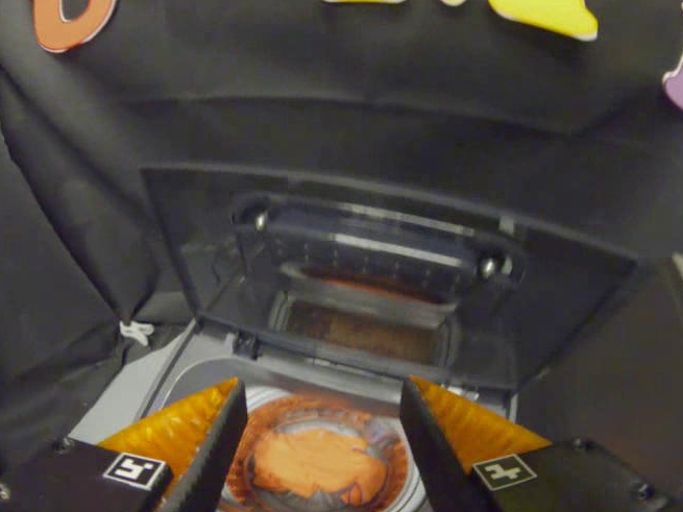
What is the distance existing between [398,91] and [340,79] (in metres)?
0.081

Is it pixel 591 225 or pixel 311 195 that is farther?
pixel 591 225

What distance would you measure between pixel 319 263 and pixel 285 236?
3.1 centimetres

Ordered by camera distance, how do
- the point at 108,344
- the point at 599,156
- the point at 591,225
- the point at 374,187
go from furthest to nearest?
1. the point at 108,344
2. the point at 591,225
3. the point at 599,156
4. the point at 374,187

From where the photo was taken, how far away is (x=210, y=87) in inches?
16.63

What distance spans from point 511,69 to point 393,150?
0.230 m

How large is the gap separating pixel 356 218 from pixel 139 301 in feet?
3.672

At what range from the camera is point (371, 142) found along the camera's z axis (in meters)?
0.469

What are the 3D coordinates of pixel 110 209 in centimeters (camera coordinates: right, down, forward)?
(-59.7, -13.8, 71.0)

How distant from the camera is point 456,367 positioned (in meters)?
0.264

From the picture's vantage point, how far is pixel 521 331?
0.215 meters

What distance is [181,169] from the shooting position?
20.1 centimetres

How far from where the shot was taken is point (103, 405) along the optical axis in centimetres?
91.7

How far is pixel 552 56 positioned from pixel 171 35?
54.7 centimetres

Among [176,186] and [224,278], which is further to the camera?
[224,278]

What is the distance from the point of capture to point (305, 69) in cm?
38.9

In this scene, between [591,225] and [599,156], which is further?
[591,225]

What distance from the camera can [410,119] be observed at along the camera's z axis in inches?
16.86

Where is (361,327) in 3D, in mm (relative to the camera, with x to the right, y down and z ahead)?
(16, 65, 261)

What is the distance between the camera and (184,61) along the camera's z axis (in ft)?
1.265

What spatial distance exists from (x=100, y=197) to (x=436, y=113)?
79.2 centimetres

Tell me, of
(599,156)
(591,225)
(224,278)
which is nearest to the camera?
(224,278)

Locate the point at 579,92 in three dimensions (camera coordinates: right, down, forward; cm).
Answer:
(34.0, -26.3, 32.4)
